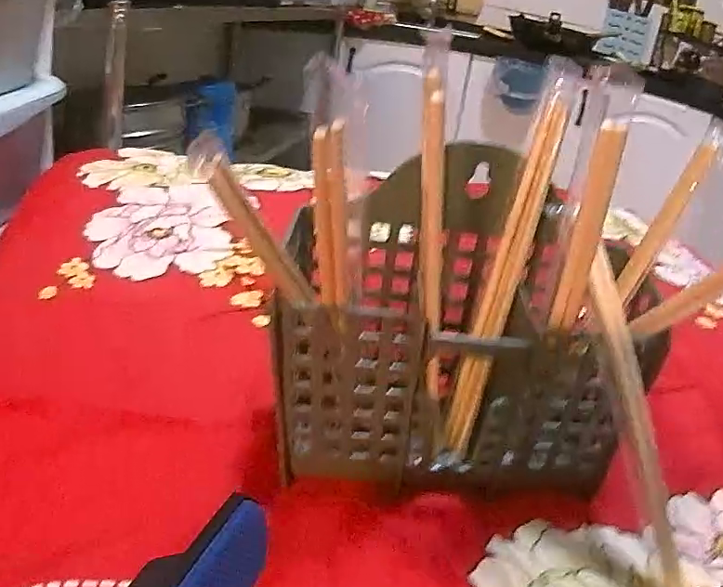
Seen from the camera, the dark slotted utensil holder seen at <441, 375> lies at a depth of 26 centimeters.
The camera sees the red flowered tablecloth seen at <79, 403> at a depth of 31 centimeters.
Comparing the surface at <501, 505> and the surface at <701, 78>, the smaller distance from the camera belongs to the surface at <501, 505>.
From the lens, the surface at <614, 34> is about 199 centimeters away.
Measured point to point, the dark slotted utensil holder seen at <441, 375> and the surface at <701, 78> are 219 centimeters apart.
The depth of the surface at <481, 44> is 167 centimeters.
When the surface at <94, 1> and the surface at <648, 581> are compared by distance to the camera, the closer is the surface at <648, 581>.
